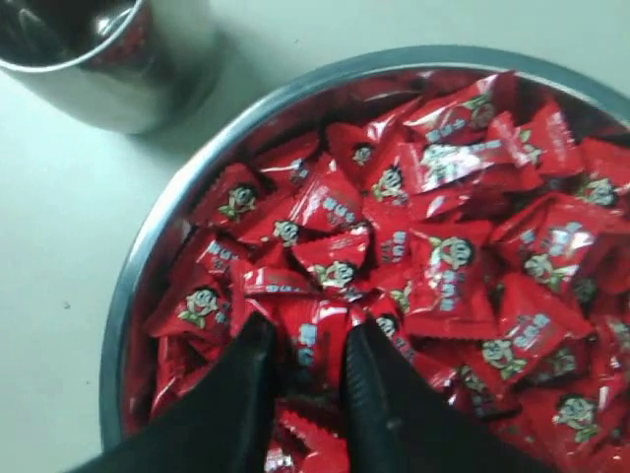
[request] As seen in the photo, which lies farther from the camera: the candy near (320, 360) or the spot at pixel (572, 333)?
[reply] The spot at pixel (572, 333)
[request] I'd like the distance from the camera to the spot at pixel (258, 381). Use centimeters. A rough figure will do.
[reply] 8 cm
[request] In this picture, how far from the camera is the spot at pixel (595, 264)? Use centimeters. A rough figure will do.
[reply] 17 cm
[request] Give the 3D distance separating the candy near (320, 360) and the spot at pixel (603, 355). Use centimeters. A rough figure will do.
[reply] 13 cm
